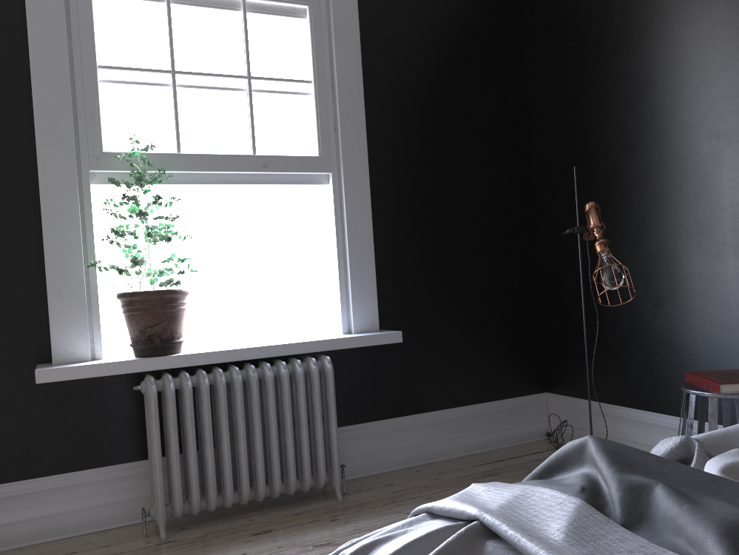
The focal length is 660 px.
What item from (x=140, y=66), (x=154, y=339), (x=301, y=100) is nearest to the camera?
(x=154, y=339)

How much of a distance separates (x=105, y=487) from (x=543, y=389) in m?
3.00

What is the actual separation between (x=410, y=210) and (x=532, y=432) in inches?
71.7

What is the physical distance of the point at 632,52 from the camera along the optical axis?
394 cm

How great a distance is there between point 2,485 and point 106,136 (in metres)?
1.87

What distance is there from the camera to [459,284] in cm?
450

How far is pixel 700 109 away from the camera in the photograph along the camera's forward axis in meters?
3.55

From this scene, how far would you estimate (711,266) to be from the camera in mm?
3531

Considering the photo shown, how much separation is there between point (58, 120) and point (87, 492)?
194cm

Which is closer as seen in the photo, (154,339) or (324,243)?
(154,339)

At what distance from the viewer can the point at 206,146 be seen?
372 cm

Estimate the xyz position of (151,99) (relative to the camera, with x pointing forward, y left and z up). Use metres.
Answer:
(3.60, 1.19, 0.97)

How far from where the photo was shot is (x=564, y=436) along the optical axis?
459cm

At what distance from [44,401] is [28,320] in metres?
0.43

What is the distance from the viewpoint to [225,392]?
341 centimetres

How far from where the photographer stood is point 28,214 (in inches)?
134

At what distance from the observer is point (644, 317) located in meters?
3.96

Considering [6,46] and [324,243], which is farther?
[324,243]

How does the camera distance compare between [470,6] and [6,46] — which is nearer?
[6,46]

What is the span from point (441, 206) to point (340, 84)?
1.05 metres

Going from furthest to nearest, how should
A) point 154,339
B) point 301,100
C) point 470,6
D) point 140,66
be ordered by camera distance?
point 470,6
point 301,100
point 140,66
point 154,339

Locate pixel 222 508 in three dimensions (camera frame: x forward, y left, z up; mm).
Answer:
(3675, 831, -1306)

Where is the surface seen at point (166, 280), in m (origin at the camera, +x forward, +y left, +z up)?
(3.36, 1.04, -0.02)
